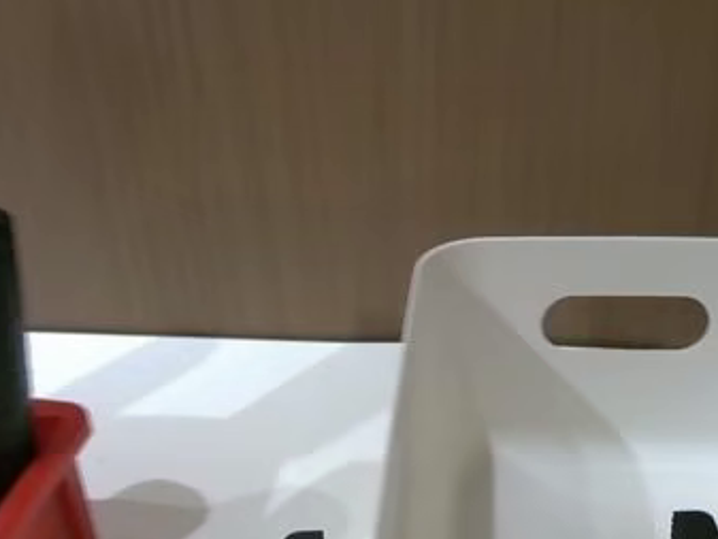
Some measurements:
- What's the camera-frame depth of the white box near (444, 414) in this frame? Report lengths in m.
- approximately 0.377 meters
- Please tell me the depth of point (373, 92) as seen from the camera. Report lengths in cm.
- approximately 44.4 centimeters
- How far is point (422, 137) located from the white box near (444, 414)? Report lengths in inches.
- approximately 6.1 inches
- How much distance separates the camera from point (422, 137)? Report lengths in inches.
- approximately 17.7 inches
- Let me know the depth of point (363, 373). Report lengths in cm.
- approximately 48.9 centimeters
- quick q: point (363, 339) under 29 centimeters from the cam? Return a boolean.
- false
